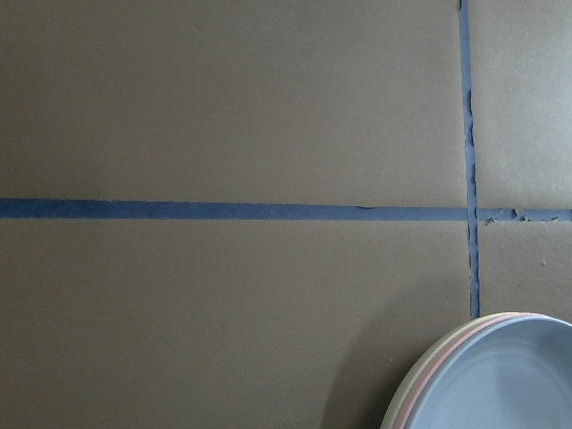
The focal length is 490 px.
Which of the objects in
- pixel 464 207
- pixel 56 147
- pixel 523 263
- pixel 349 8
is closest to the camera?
pixel 56 147

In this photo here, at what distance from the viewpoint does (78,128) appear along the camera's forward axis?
0.266m

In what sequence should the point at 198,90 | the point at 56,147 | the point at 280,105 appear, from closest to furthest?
the point at 56,147 < the point at 198,90 < the point at 280,105

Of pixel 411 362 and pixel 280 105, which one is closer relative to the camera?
pixel 280 105

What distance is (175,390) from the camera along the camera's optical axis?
11.06 inches

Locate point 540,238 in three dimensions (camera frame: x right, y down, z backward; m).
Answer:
(0.218, 0.020, -0.410)

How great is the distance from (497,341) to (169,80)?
288 millimetres

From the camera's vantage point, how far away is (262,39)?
31.2 cm

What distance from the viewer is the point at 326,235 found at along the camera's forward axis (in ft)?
1.065

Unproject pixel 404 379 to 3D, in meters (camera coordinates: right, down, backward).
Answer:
(0.078, 0.109, -0.323)

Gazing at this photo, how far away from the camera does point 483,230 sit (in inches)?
15.06

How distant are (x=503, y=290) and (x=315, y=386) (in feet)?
0.584

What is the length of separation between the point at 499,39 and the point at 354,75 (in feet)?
0.502

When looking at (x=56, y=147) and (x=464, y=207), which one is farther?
(x=464, y=207)

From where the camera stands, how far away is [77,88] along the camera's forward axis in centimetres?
26.7

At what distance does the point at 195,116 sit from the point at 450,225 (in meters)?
0.206

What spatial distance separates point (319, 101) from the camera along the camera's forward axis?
1.072 ft

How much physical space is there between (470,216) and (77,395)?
294 millimetres

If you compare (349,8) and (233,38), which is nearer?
(233,38)

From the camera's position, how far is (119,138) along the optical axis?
0.274 metres

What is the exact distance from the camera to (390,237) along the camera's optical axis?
345 mm

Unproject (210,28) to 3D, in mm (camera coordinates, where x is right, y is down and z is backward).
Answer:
(-46, -113, -298)

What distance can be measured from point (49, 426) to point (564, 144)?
442 millimetres
